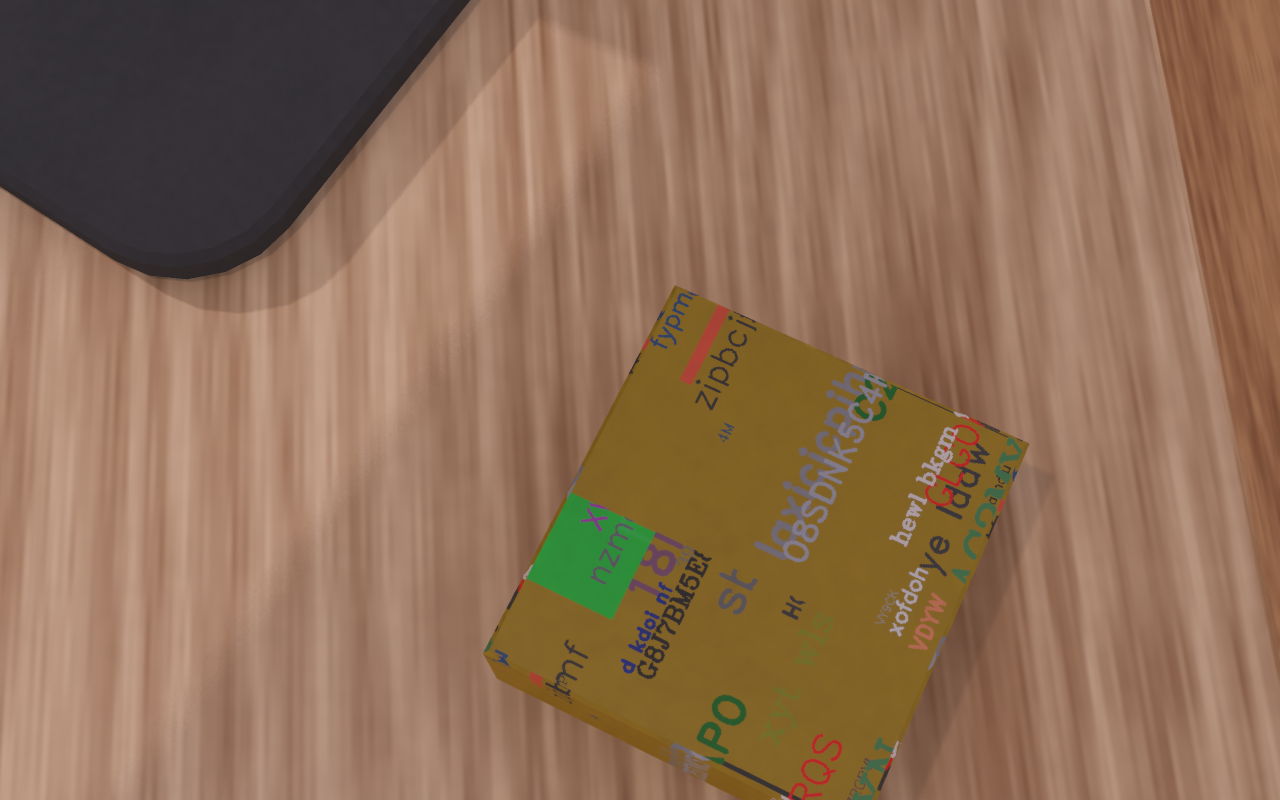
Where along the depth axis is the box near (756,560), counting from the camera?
28.2 centimetres
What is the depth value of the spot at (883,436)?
28.9 centimetres
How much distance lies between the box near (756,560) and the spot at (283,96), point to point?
14.1 centimetres
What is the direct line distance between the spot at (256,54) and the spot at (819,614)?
16.7 centimetres
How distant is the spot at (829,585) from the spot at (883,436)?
2.9 centimetres
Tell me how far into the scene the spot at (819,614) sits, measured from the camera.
27.8 centimetres
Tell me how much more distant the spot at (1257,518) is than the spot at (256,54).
61.7 centimetres
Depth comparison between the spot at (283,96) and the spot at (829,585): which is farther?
the spot at (283,96)
